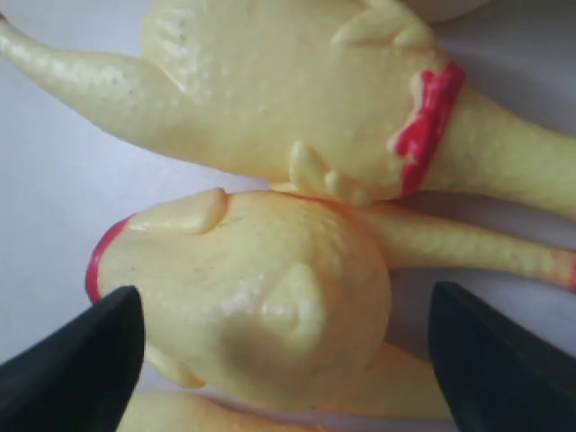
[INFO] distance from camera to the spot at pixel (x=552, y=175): 14.0 cm
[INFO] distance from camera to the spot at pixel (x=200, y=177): 23.2 cm
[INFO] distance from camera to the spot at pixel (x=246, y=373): 13.7 cm
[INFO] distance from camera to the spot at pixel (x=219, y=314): 13.8 cm
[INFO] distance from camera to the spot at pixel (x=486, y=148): 14.3 cm
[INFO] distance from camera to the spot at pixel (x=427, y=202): 18.9 cm
